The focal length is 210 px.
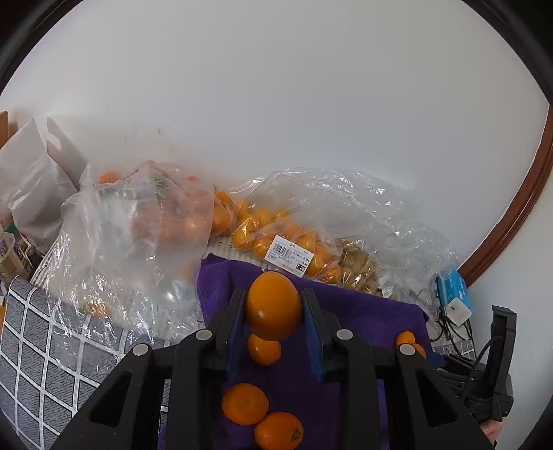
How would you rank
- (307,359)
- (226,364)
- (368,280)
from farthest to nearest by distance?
(368,280)
(307,359)
(226,364)

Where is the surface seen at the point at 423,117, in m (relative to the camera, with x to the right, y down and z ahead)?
(0.246, -0.200, 0.237)

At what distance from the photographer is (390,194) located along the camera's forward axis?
0.857ft

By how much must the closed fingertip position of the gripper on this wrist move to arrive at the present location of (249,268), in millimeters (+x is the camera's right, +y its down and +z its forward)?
(-24, -5, 94)

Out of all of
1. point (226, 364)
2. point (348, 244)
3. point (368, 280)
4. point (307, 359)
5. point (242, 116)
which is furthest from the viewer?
point (348, 244)

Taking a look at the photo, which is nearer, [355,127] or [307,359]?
[307,359]

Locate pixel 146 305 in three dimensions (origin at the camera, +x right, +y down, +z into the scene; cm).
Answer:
(-11.8, 6.1, 16.7)

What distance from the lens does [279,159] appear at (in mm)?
302

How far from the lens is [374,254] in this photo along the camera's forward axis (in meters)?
0.32

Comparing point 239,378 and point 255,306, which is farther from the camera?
point 239,378

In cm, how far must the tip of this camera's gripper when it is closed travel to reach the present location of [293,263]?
14.8

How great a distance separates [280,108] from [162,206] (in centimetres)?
20.0

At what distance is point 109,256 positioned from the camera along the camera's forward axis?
0.16 m

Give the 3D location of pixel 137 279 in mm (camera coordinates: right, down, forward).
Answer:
(-128, 37, 170)

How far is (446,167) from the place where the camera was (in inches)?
11.37

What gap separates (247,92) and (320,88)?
0.10 m

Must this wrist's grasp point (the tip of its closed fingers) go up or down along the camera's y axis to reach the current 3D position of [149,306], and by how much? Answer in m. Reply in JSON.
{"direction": "down", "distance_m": 0.027}

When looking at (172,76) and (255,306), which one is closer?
(255,306)

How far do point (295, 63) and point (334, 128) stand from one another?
4.42 inches

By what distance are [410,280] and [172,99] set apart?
53.3 centimetres

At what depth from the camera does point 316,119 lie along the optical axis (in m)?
0.26

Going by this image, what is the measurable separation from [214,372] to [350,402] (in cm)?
4.7

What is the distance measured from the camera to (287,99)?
9.59 inches

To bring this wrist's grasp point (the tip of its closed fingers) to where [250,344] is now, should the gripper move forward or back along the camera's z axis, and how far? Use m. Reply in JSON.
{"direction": "forward", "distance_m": 0.047}

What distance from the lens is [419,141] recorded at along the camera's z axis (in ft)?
0.87

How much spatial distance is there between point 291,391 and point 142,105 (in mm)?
421

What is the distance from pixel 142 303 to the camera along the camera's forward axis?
0.544 ft
